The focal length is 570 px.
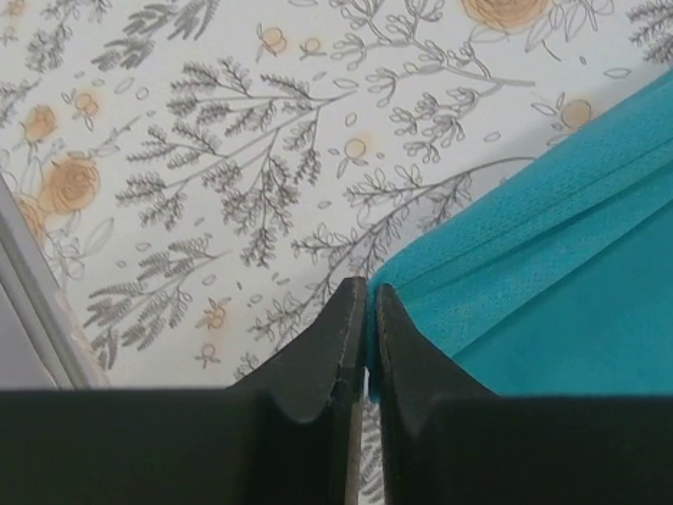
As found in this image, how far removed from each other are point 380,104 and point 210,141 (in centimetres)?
8.0

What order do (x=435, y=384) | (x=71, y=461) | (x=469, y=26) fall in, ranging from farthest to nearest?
(x=469, y=26) → (x=435, y=384) → (x=71, y=461)

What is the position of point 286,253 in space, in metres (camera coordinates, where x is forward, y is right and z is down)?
(0.247, -0.021, 0.000)

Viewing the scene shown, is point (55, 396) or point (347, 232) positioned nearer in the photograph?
point (55, 396)

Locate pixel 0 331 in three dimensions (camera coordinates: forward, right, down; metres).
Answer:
(0.277, -0.159, 0.037)

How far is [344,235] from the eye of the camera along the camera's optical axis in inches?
9.50

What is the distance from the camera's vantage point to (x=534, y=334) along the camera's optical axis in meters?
0.205

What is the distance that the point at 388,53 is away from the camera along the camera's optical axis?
0.810ft

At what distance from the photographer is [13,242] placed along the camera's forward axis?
0.284 meters

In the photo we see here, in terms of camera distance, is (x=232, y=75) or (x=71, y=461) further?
(x=232, y=75)

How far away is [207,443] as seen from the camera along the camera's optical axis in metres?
0.033

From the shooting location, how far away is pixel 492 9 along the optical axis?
23.8 cm

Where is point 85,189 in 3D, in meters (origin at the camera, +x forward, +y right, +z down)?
(0.275, -0.120, -0.030)

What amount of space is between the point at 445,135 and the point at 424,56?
0.038 meters

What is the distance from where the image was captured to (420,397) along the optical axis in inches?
2.95

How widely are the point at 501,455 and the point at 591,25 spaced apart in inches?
9.60

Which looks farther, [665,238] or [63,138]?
[63,138]

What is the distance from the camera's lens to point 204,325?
25.1 centimetres

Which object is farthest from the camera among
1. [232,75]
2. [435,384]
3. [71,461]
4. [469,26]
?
[232,75]

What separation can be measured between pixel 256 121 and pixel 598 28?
0.506 feet

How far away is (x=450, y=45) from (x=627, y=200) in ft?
0.341

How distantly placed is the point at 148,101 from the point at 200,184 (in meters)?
0.052

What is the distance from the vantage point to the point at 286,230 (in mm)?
248
